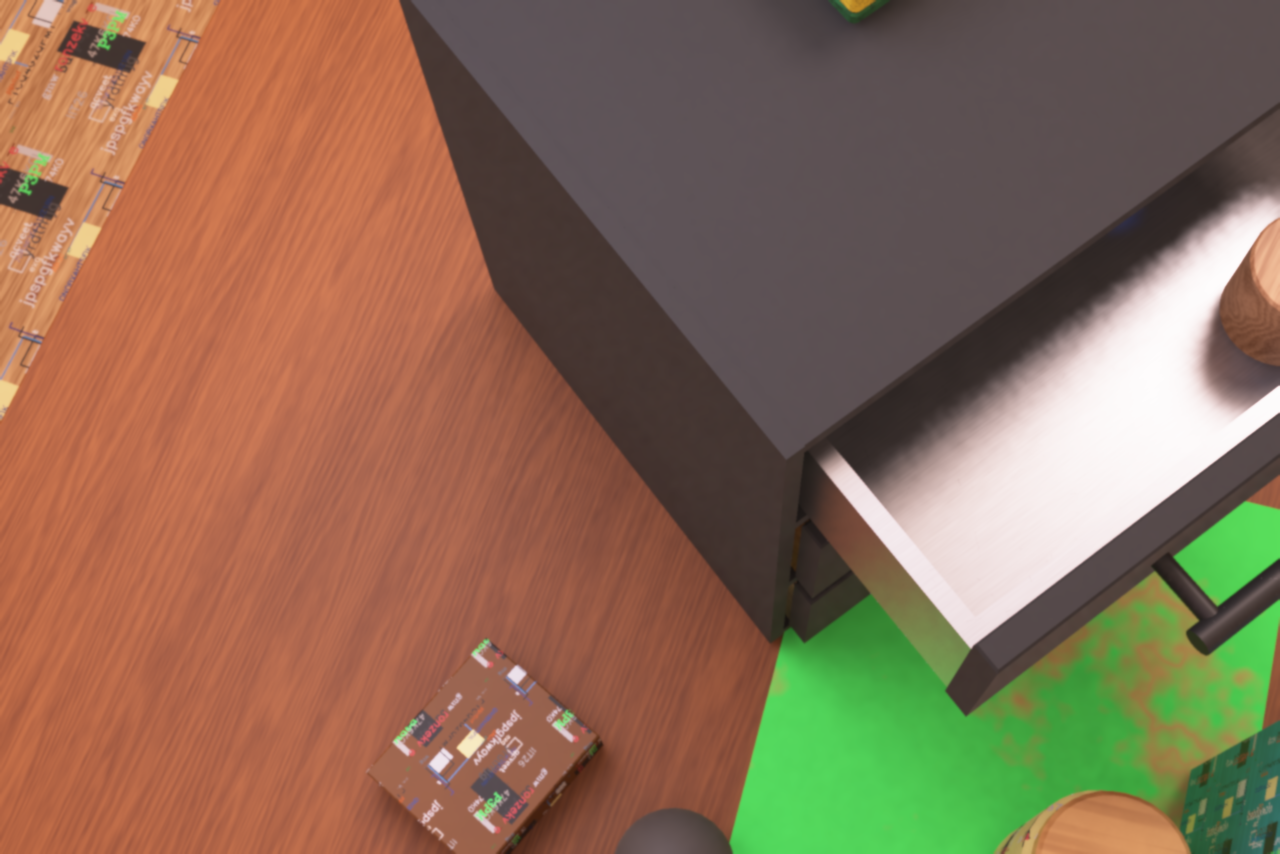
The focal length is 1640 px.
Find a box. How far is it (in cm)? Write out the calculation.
Position in the image: (486, 756)
Opposite edges: (425, 826), (547, 691)
Apparent span = sqrt((547 - 425)^2 + (826 - 691)^2) = 182 px
True span: about 8.3 cm
Distance from the camera = focal length * true span / apparent span = 1640 * 8.3 / 182 = 74.8 cm
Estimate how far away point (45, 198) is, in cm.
199.9
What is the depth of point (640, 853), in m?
0.725
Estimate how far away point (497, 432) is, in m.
0.856
